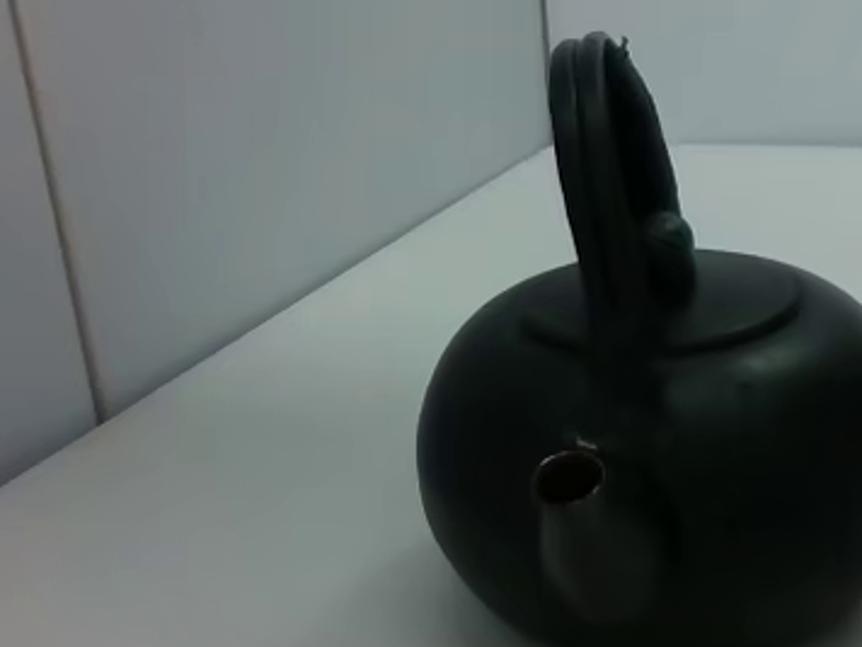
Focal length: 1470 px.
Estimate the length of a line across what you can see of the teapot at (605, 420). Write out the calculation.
True span ≈ 11.5 cm
Edge pixels: (451, 561), (778, 263)
Span in the image = sqrt((778 - 451)^2 + (561 - 263)^2) = 442 px
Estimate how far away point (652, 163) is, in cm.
36.2
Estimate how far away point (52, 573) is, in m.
0.466
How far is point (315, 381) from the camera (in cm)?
58.3
